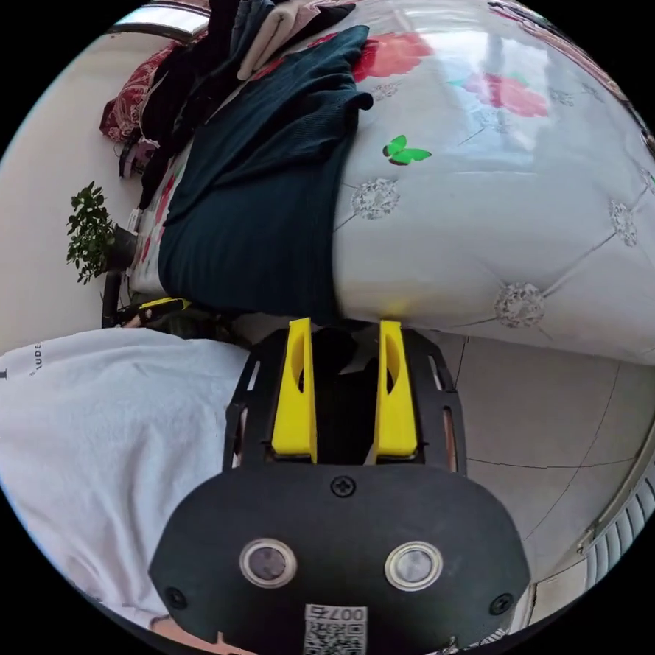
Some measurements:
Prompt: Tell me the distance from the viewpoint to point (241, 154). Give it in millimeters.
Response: Approximately 245 millimeters.

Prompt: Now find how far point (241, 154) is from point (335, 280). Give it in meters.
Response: They're about 0.282 meters apart.

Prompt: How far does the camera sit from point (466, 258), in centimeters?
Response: 12.3 centimeters.

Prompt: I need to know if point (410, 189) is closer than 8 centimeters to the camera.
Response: nope

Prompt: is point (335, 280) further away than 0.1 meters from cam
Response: yep

